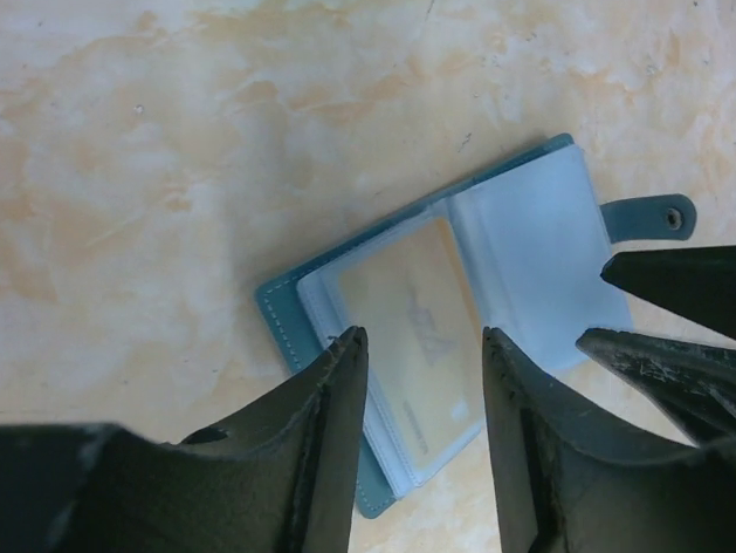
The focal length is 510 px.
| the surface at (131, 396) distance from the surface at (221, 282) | 43 mm. |
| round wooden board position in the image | Not in this picture. |
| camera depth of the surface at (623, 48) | 252 mm. |
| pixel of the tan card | (411, 334) |
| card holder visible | 1. |
